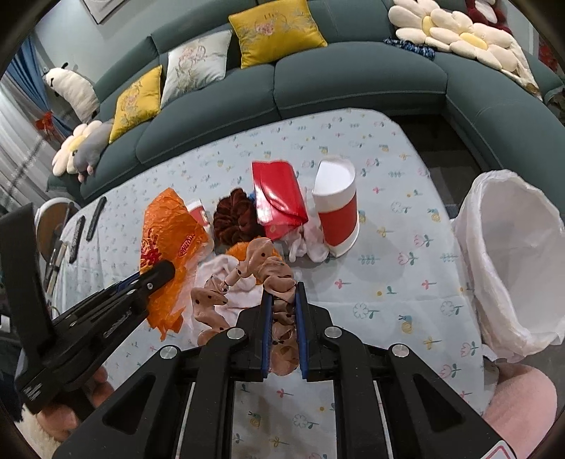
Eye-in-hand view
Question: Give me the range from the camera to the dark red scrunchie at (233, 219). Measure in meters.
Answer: approx. 0.271 m

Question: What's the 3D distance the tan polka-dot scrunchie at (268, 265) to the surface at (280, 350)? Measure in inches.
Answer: approx. 1.9 in

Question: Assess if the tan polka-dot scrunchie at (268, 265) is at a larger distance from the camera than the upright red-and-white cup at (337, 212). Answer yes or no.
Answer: no

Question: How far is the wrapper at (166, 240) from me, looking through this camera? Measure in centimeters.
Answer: approx. 17.4 cm

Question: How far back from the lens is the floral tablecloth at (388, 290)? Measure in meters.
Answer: approx. 0.203 m

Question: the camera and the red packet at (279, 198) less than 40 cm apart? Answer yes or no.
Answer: yes

